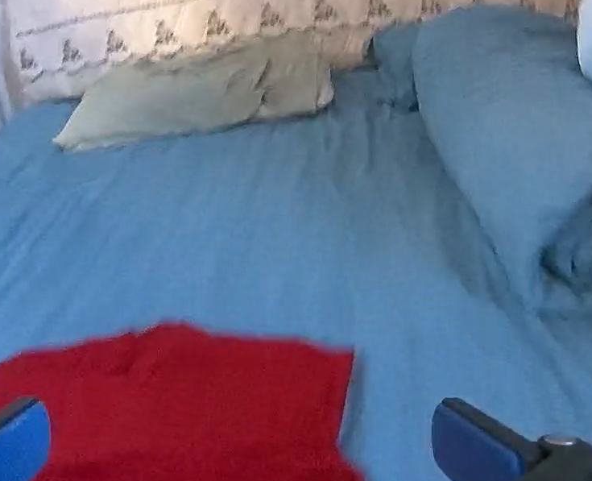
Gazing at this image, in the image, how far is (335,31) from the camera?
1657 mm

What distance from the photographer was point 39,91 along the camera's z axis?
1.747 m

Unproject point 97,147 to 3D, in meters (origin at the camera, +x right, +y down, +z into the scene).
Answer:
(-0.503, -0.245, 1.467)

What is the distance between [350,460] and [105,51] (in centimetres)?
153.1

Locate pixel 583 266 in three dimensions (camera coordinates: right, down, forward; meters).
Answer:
(0.317, 0.022, 0.605)

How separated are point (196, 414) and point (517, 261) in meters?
0.406

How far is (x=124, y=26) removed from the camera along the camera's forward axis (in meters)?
1.677

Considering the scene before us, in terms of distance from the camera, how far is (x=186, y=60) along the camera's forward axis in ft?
5.419

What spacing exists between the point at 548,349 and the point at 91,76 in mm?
1548

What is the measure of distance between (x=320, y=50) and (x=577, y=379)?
130.2cm

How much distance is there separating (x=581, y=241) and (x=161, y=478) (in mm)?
506

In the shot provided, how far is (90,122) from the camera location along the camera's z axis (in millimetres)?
1496

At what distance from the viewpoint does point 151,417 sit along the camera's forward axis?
627 mm

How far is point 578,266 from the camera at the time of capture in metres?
0.605

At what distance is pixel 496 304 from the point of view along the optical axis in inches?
29.52

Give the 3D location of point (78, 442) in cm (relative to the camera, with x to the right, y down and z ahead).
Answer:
(-23.7, 22.0, 59.8)

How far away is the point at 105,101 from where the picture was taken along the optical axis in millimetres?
1533

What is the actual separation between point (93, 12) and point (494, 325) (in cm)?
152.2
